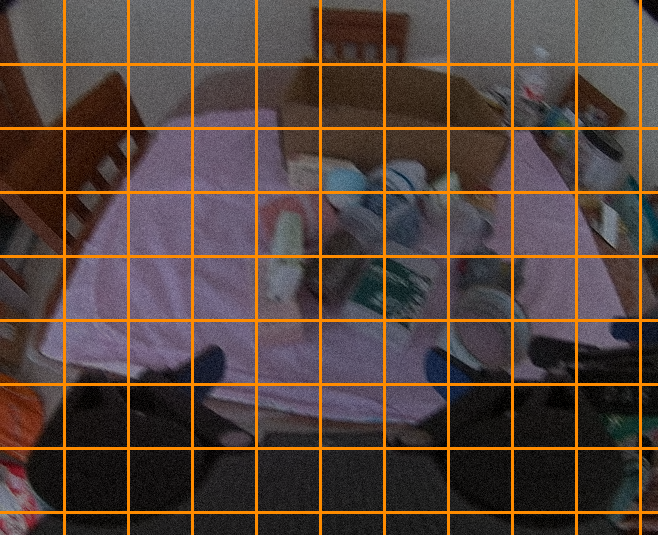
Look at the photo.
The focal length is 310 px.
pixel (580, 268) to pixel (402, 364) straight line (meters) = 0.316
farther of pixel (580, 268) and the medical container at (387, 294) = pixel (580, 268)
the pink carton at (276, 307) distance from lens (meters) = 0.258
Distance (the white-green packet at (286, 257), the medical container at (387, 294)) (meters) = 0.090
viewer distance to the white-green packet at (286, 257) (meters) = 0.231
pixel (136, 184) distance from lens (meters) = 0.392
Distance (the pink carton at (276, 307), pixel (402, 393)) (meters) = 0.132
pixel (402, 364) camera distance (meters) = 0.262
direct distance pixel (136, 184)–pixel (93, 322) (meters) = 0.233
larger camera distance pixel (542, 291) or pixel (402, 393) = pixel (542, 291)
